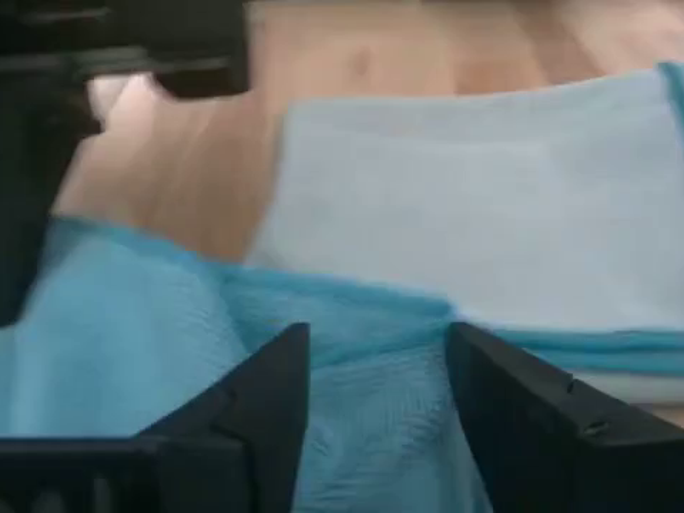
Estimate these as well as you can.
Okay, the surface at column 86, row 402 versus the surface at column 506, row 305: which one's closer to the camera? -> the surface at column 86, row 402
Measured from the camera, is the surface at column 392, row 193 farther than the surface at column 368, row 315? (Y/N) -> Y
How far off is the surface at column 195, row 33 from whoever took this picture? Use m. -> approximately 0.134 m
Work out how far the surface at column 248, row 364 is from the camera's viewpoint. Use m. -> approximately 0.081 m
